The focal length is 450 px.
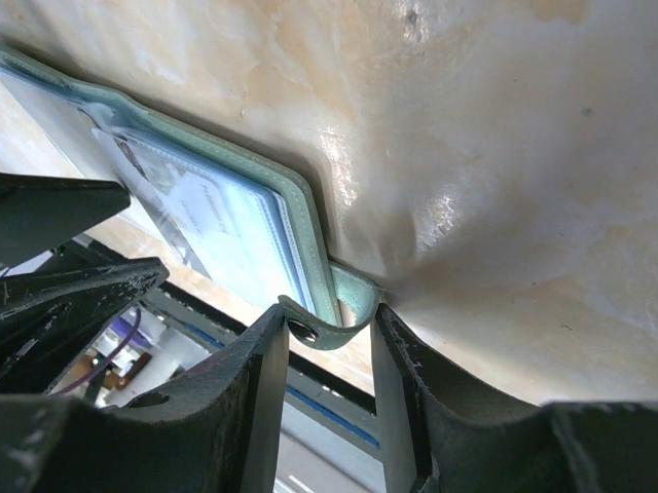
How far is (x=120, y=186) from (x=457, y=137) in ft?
0.513

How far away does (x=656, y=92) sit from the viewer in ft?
0.176

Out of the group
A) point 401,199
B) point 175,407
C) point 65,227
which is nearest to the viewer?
point 175,407

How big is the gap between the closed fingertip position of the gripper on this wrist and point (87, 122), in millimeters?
107

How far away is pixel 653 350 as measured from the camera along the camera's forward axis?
8.7 cm

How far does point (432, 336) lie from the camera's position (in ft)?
0.472

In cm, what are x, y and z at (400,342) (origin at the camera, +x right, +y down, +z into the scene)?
(1.7, 2.3, 10.6)

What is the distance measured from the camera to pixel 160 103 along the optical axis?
0.134 meters

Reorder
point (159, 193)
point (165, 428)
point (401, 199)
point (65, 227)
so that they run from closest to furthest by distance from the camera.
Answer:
point (165, 428) → point (401, 199) → point (159, 193) → point (65, 227)

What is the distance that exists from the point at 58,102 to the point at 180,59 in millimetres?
80

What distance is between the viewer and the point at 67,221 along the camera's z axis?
0.599 ft

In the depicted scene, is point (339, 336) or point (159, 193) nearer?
point (339, 336)

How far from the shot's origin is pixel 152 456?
0.047 m

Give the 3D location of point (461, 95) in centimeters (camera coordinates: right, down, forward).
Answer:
(2.1, -2.4, 7.1)

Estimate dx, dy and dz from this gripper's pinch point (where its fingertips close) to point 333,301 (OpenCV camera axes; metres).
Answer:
(0.001, -0.002, 0.008)

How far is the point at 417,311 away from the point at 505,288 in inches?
1.53

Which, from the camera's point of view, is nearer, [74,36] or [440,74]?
[440,74]

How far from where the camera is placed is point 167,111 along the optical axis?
135mm

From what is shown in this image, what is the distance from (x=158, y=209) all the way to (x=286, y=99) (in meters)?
0.102

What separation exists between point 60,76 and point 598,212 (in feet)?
0.550

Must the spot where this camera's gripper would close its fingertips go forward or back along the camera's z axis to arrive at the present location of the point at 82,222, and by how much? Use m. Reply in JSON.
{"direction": "forward", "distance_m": 0.039}

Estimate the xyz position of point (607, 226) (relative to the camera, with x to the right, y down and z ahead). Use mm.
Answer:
(46, -3, 72)

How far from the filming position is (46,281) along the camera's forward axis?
0.144 meters

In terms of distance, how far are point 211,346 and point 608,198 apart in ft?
1.405

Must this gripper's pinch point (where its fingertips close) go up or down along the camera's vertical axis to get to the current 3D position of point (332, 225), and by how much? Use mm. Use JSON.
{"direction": "up", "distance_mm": 27}

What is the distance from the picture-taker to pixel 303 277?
15.1 cm

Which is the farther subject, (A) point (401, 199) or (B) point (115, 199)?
(B) point (115, 199)
